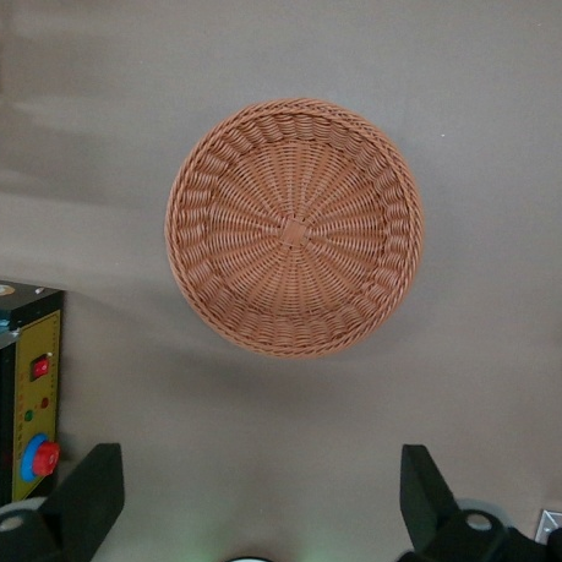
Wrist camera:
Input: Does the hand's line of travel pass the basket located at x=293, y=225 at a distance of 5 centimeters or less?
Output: no
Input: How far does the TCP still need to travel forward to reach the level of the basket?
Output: 43.4 centimeters
